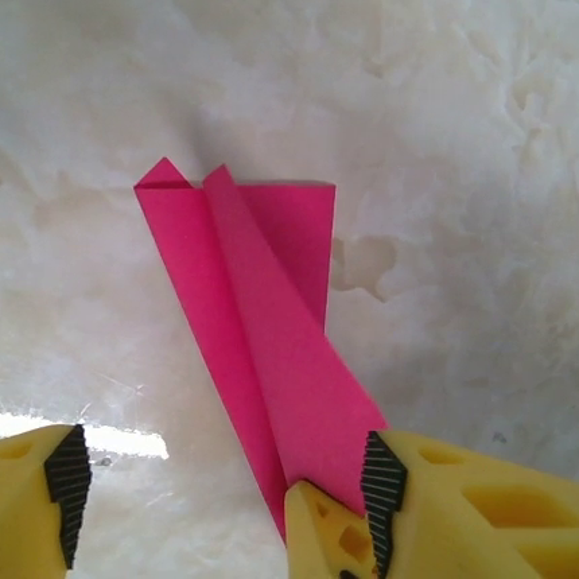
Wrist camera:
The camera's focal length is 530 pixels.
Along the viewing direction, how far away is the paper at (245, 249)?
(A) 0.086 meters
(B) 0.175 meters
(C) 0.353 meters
B
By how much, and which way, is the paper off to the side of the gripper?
0.006 meters to the right.
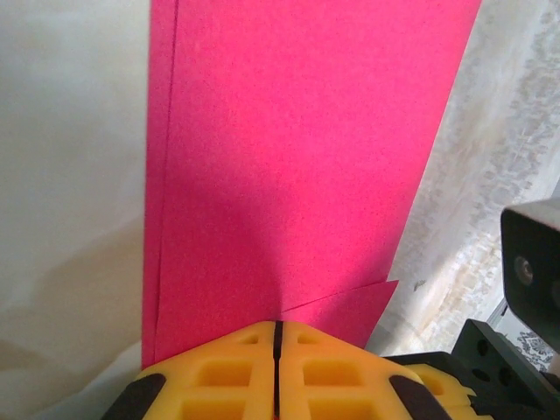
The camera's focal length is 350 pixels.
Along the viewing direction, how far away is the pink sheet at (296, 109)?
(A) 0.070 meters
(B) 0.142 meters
A
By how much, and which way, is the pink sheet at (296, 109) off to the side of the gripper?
0.004 meters to the right.
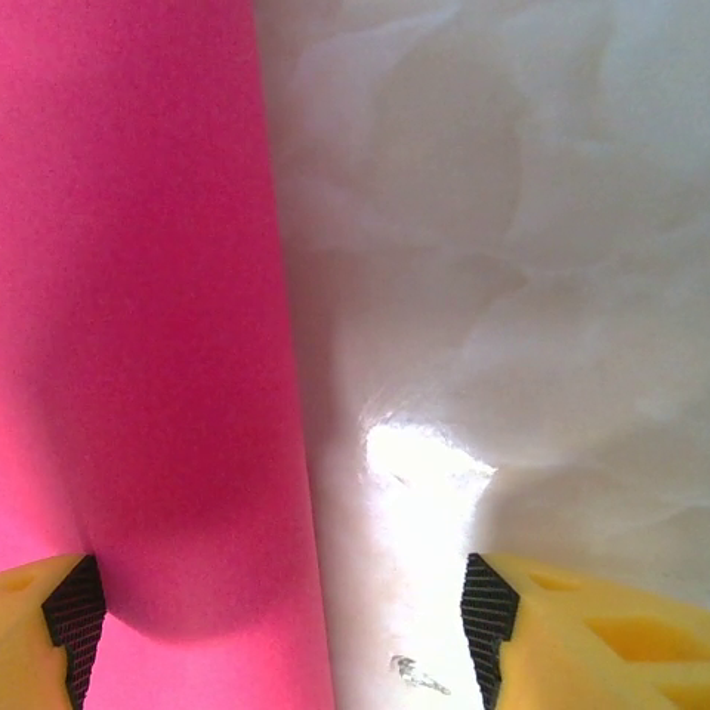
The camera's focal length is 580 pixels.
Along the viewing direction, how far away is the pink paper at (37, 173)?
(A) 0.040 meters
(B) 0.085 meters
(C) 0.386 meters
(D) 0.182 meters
B
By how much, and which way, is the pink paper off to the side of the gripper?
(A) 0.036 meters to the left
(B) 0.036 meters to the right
A
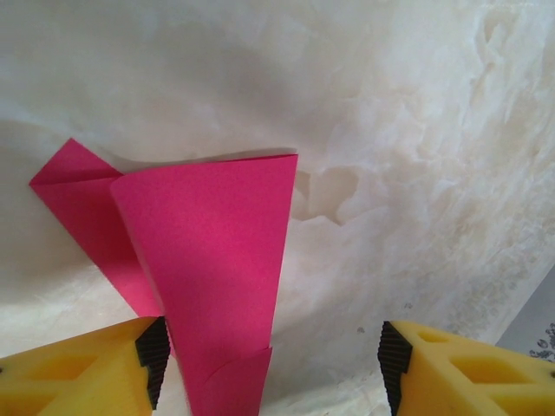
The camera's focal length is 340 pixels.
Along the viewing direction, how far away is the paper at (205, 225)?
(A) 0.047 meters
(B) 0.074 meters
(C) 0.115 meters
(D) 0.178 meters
C
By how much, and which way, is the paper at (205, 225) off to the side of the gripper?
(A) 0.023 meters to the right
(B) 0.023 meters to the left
B
